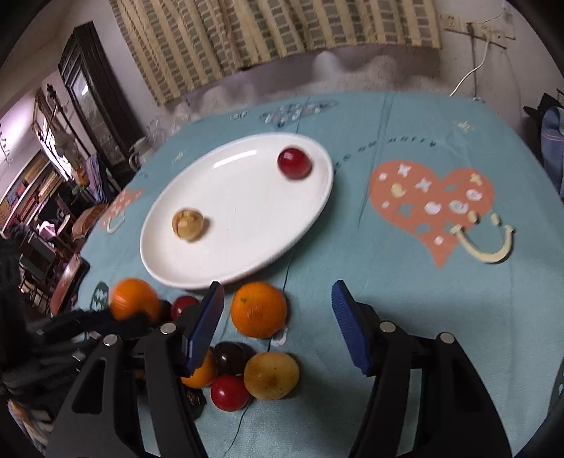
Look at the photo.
the dark plum vs the brownish-yellow fruit seen at column 189, row 224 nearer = the dark plum
camera range to the smaller orange = 144 millimetres
the red fruit seen at column 294, row 163 width, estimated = 44 millimetres
